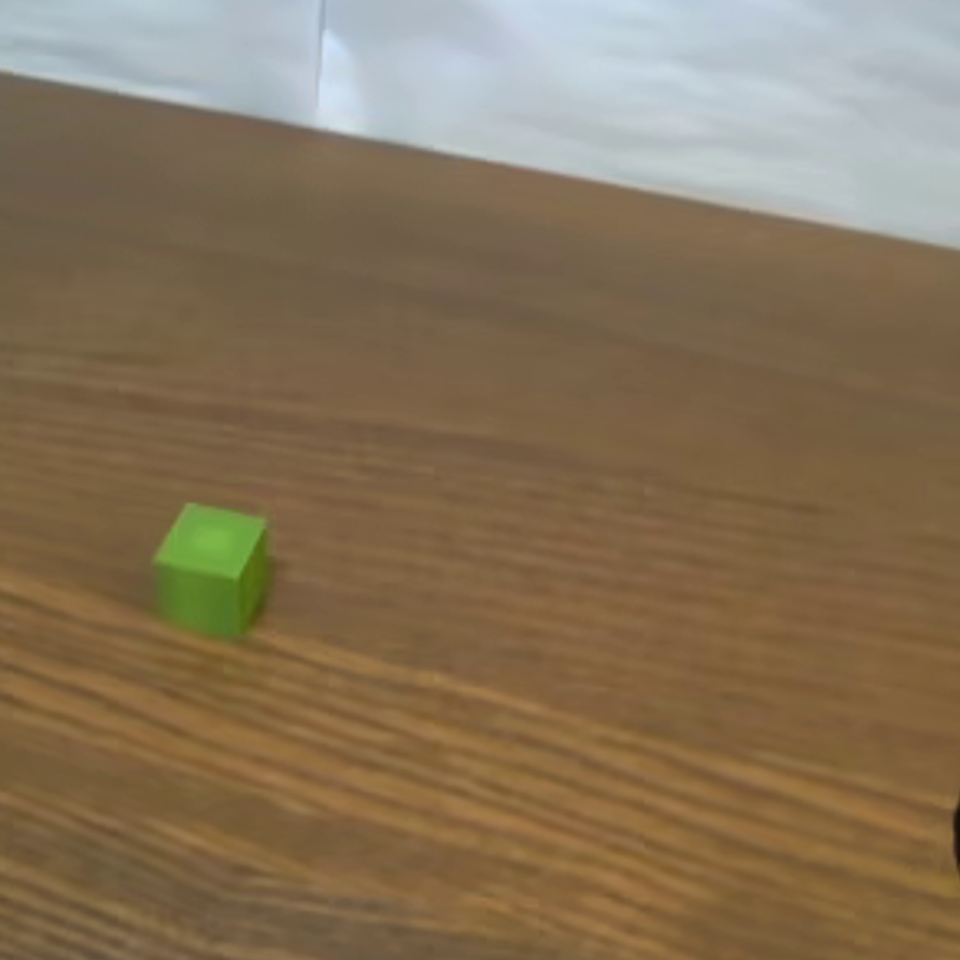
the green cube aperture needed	3.3 cm.
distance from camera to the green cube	31.6 cm.
